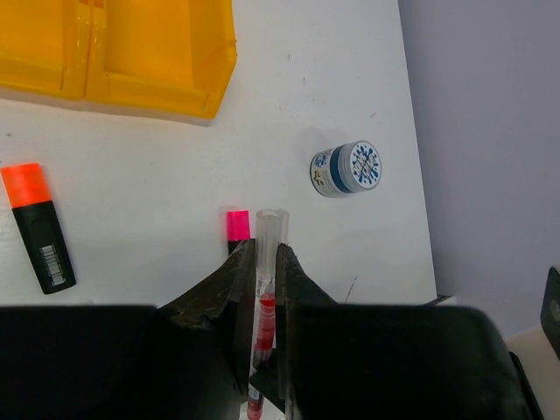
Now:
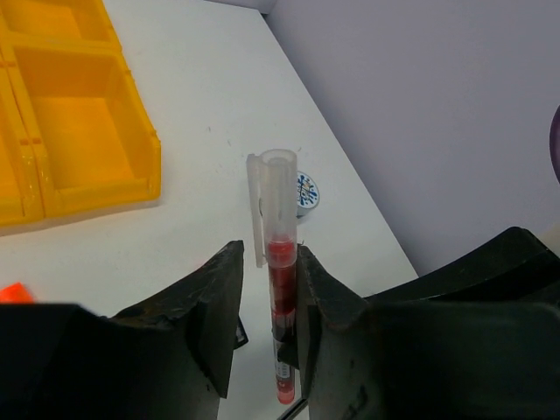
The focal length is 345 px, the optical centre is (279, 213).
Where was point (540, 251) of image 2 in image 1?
moved
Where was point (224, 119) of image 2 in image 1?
[308, 51]
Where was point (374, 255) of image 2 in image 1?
[404, 254]
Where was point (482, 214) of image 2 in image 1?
[536, 259]
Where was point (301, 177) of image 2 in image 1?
[369, 150]
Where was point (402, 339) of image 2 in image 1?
on the gripper
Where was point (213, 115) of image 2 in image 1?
[297, 43]
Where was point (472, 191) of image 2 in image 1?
[537, 230]
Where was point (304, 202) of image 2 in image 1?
[362, 180]
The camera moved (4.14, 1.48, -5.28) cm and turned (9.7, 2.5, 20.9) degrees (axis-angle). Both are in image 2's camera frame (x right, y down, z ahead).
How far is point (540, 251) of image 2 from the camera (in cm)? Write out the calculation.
Same point in image 1: it moved, so can't triangulate
Depth by eye: about 14.5 cm
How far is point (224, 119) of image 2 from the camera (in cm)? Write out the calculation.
Same point in image 1: (308, 51)
Lens distortion: small
Without the rotation = (308, 51) rotated by (-9.7, -2.5, -20.9) degrees = (246, 119)
Parallax in x = 246 - 224 = 22 px
Pixels from centre = 246 - 279 = -33 px
Depth = (focal length * move right - pixels from centre * move ahead) / parallax = (345 * 4.14 - (-33) * (-5.28)) / 22 = (1428.3 - 174.24) / 22 = 1254.06 / 22 = 57.0 cm
